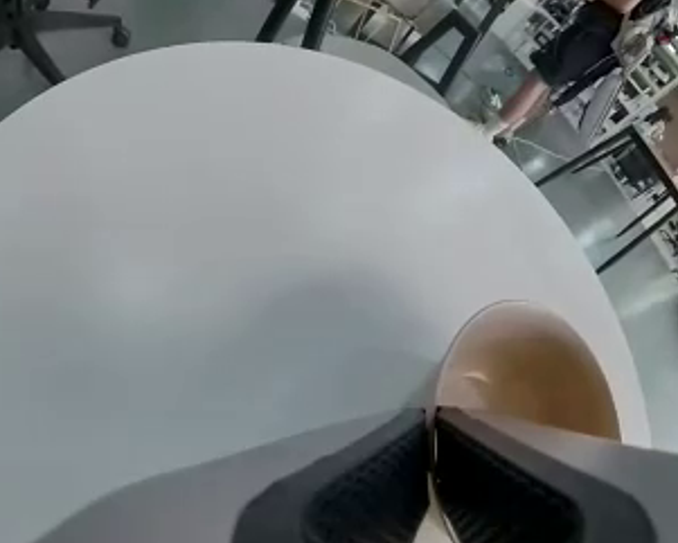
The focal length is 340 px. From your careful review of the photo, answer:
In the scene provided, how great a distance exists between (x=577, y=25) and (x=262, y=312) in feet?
5.499

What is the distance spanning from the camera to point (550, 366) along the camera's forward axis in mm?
140

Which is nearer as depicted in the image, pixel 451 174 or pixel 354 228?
pixel 354 228

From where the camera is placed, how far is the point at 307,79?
0.208 metres

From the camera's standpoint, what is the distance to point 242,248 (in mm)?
151

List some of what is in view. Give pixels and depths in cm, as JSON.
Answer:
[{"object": "tan wooden bowl", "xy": [539, 372], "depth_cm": 14.2}]

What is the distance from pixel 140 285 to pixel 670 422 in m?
2.826

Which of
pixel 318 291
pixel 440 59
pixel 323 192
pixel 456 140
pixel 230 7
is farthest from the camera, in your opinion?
pixel 440 59

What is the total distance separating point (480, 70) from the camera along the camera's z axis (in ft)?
7.768

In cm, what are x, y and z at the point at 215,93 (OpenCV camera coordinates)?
(-7.1, -9.4, 17.2)

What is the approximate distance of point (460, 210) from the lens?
0.229 meters

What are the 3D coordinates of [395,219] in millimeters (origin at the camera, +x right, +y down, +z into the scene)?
(33, -31, 198)

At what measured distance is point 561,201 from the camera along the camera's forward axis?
199.5 centimetres

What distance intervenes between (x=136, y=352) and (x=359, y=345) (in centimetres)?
9.1

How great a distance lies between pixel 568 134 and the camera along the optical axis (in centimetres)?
287.3

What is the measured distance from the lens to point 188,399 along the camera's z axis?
0.394ft

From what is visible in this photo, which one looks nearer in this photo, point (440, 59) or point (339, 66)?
point (339, 66)

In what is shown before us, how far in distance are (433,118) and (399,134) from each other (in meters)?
0.054
